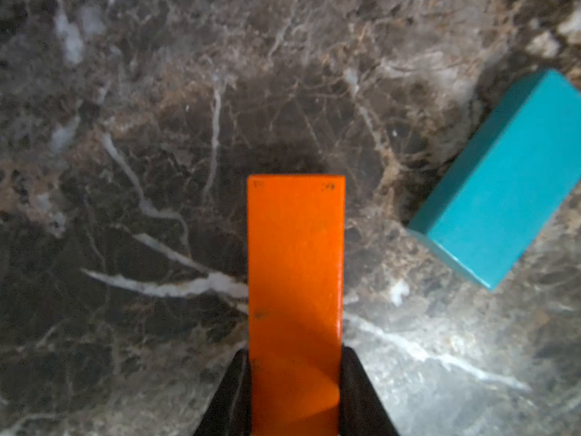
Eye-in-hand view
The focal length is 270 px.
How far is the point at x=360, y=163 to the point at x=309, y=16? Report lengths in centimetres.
5.1
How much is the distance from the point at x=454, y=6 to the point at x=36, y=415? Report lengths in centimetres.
20.5
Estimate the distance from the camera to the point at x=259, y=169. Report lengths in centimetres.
9.5
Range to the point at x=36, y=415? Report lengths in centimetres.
10.1
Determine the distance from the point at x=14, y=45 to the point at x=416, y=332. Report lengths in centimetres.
17.2
